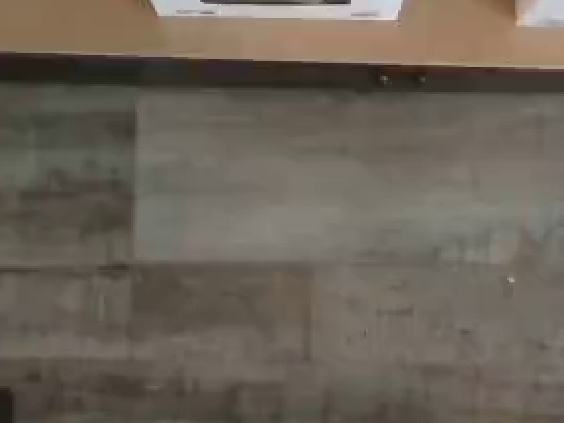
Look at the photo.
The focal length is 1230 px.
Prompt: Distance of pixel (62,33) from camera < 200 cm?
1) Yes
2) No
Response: 1

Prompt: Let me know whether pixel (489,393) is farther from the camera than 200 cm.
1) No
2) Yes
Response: 1

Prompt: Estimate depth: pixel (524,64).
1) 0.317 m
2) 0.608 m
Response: 2

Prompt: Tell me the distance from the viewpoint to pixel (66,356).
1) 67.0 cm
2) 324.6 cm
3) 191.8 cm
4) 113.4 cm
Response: 1

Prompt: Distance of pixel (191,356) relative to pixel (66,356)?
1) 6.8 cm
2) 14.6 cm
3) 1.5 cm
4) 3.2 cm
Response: 1

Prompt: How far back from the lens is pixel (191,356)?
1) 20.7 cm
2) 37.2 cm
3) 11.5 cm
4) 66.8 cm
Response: 4

